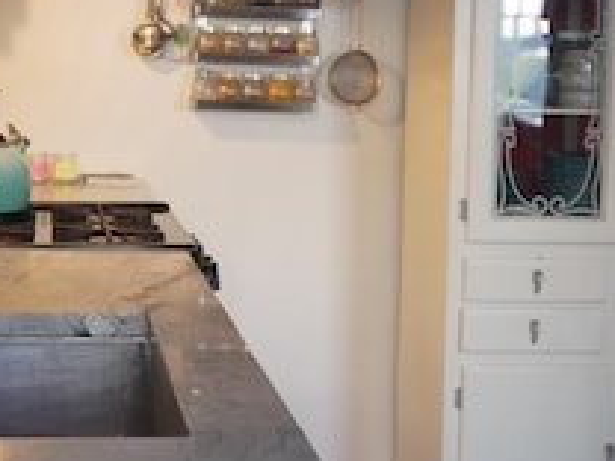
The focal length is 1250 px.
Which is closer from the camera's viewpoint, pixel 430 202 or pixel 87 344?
pixel 87 344

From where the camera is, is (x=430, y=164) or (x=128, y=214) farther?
(x=430, y=164)

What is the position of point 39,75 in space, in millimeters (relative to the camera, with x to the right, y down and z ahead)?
(-688, -398, 3158)

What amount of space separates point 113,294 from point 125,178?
152cm

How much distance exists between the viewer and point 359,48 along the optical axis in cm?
328

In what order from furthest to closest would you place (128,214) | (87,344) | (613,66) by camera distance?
(613,66)
(128,214)
(87,344)

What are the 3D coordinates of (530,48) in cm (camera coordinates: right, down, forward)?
(52, -43, 300)

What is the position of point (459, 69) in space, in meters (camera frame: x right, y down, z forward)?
(0.35, -0.37, 2.91)

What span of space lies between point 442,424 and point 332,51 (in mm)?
980

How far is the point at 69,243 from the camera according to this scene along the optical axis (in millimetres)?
2086

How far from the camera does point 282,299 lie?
3361mm

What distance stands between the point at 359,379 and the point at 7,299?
6.29 ft

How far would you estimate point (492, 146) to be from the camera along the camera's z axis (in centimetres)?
295

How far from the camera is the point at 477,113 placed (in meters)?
2.92

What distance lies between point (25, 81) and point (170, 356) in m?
1.94

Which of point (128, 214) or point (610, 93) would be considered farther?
point (610, 93)

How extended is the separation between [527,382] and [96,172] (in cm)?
118

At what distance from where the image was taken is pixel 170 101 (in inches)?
127

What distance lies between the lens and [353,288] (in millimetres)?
3384

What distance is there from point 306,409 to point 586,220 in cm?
92

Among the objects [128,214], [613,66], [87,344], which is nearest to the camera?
[87,344]

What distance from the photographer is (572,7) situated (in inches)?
119

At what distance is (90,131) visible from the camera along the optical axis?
320 cm
